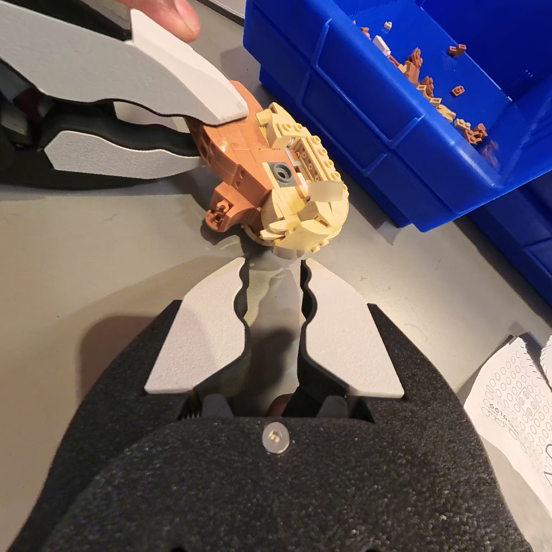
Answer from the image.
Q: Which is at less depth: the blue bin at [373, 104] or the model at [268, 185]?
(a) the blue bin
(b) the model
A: (b)
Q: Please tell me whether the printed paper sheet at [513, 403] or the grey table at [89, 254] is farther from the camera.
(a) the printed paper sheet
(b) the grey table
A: (a)
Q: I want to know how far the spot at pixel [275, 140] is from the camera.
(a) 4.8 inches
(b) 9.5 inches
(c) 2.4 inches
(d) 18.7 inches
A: (a)
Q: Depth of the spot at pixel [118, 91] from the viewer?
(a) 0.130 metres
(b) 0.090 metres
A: (b)
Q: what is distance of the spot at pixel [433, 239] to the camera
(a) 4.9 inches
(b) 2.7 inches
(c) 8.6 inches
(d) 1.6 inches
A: (c)
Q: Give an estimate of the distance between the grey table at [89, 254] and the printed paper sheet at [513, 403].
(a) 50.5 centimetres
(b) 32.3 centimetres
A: (b)
